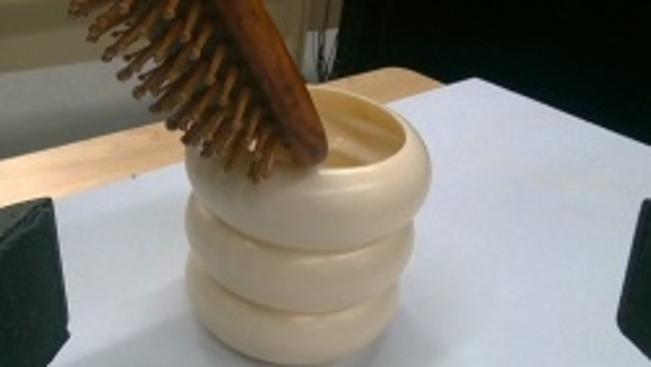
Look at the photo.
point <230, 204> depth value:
21.1cm
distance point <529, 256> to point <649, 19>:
76.1cm
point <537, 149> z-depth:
47.9cm
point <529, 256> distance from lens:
35.0cm
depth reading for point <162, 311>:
27.1cm
